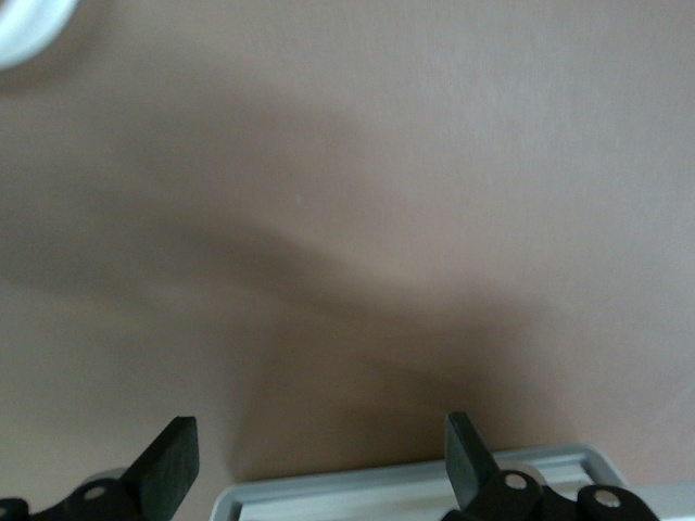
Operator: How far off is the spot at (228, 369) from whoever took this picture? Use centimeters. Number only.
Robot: 27.5
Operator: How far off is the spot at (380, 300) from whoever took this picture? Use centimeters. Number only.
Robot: 25.7
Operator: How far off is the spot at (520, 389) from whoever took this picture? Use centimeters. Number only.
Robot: 28.6
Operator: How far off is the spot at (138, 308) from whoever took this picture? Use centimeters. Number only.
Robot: 25.6
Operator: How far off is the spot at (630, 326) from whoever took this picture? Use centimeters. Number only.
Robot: 26.8
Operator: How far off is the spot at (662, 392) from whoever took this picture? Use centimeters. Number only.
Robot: 29.0
